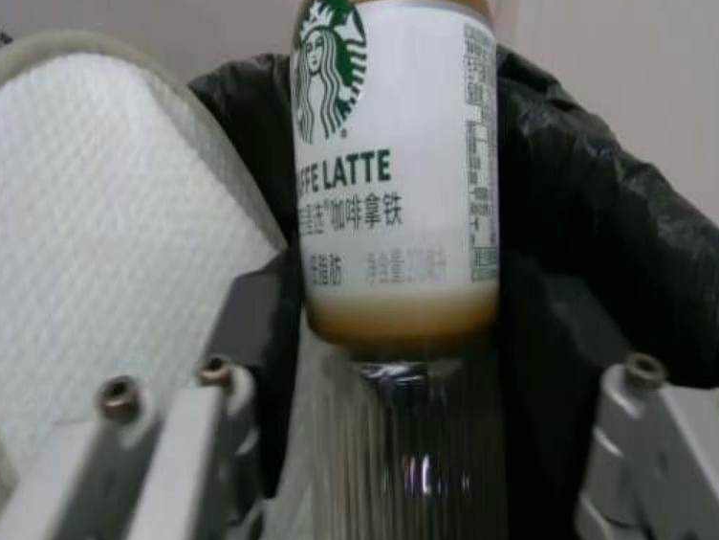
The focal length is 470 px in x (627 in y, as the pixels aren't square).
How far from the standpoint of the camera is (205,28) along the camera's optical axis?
0.674m

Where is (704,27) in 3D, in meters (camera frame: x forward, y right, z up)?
(0.510, 0.377, 0.199)

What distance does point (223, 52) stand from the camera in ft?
2.297

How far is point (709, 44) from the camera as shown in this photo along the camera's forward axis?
50.7 cm

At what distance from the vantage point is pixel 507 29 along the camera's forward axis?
2.574 feet

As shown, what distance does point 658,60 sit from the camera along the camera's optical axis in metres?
0.561

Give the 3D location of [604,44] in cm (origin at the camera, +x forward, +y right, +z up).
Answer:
(62.5, 32.8, 22.6)

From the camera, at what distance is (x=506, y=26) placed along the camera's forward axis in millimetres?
783

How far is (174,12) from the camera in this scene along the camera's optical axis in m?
0.647

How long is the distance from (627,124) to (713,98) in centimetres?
10.5

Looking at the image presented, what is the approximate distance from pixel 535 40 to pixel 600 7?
120 mm

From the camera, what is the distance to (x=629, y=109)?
60.5 centimetres

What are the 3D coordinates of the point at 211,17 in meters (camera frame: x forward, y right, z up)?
(0.670, -0.212, 0.271)

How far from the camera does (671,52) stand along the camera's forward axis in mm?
546
